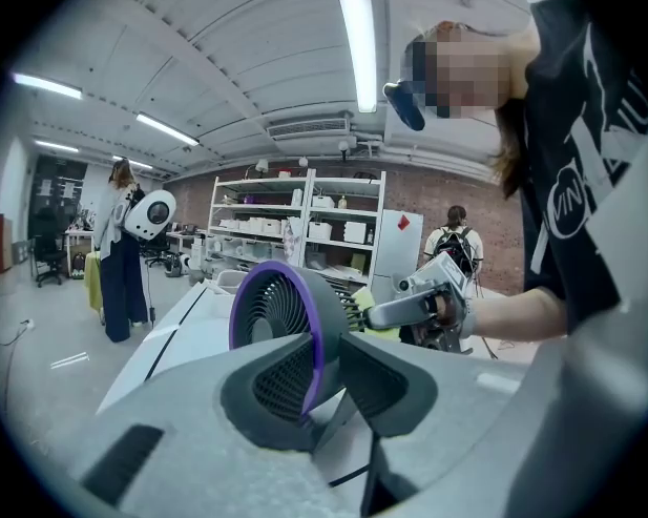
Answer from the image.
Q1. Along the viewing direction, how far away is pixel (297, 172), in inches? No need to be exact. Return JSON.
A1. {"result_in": 107}

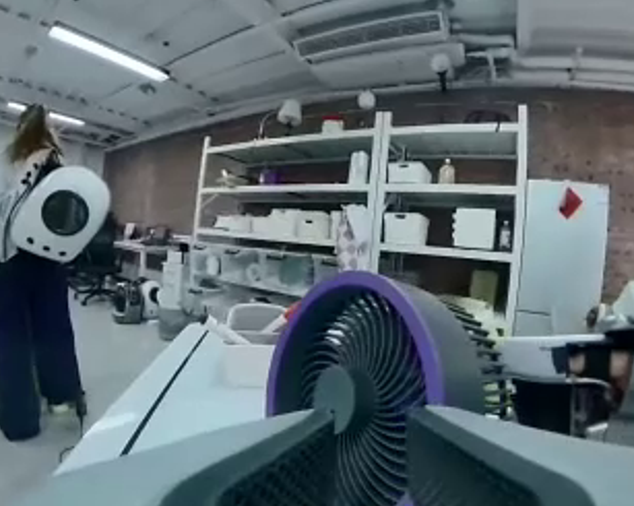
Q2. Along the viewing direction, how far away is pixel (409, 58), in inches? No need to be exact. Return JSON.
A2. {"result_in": 88}

